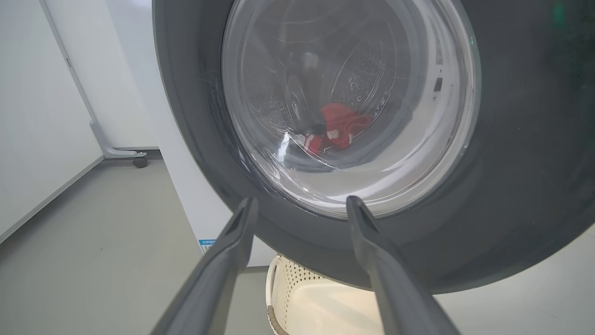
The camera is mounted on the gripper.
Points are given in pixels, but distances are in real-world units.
Question: The spot at (x=187, y=189) is how far from the spot at (x=93, y=284)?
Answer: That's roughly 350 millimeters.

Question: Tell me the distance from the viewpoint to the spot at (x=187, y=189).
Answer: It's 383 millimeters away.

Question: What's the distance to the spot at (x=59, y=275) from the camera position?
Answer: It's 491 millimeters away.

Question: Estimate depth: the spot at (x=93, y=318).
Answer: That's 419 millimeters.

Question: Need depth of the spot at (x=333, y=321) from the camera.
Answer: It's 414 millimeters away.

